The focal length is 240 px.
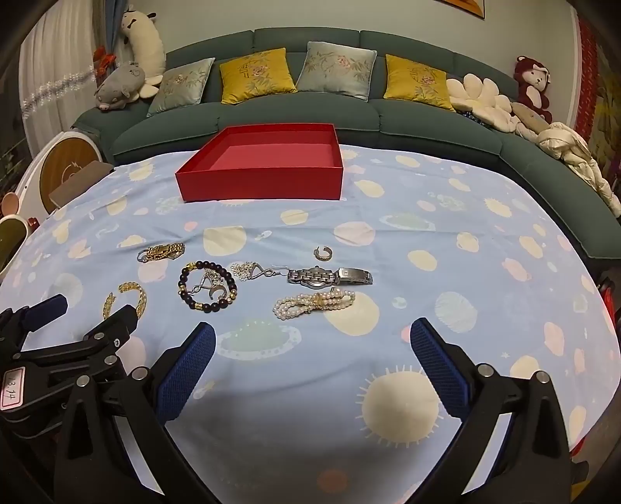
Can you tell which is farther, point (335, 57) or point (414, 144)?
point (335, 57)

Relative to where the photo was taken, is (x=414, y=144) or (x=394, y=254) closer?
(x=394, y=254)

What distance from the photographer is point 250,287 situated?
0.707 feet

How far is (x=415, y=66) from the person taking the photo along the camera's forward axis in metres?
1.003

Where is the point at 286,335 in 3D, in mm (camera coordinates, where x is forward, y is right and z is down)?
(180, -19, 67)

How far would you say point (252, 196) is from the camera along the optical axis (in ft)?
1.041

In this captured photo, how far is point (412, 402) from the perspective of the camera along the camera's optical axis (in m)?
0.136

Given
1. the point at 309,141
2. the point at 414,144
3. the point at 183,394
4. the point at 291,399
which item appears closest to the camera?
the point at 183,394

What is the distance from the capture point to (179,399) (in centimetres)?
6.6

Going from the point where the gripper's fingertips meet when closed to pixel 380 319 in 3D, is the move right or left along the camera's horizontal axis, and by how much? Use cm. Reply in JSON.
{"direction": "right", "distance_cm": 5.7}

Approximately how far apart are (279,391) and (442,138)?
43.48 inches

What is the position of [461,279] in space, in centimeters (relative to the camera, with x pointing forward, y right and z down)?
(21.8, 16.1, 3.0)

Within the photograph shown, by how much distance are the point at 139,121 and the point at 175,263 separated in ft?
4.822

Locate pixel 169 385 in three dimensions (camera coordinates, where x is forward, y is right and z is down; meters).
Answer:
(0.061, -0.048, 0.046)

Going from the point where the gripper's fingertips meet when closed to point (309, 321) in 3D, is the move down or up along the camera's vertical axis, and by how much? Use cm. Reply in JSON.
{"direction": "down", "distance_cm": 2.1}

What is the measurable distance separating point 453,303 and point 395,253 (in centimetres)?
8.2

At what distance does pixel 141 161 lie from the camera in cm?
46.6

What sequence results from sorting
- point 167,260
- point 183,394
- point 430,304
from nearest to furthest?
point 183,394 < point 430,304 < point 167,260

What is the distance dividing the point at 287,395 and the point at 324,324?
6.6cm

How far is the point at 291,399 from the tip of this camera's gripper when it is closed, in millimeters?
70

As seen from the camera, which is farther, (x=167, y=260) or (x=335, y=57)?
(x=335, y=57)

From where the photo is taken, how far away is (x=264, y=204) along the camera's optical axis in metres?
0.312

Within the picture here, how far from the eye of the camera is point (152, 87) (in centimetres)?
104.4

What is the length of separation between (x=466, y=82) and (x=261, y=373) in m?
1.810

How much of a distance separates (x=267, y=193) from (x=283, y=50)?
1.401 meters

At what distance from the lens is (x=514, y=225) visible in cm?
29.3

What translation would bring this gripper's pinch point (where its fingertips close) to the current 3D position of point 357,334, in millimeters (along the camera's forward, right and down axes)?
(52, 36, 30)
